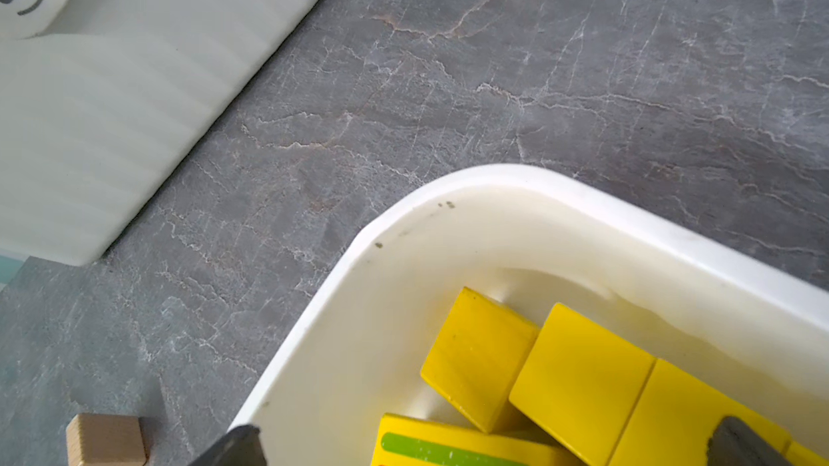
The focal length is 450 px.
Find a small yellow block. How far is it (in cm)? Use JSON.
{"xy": [584, 372], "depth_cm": 12.4}
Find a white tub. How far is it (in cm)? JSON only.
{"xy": [545, 236], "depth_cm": 12.8}
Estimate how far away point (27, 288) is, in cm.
38.8
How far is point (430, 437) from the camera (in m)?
0.134
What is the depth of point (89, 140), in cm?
28.8
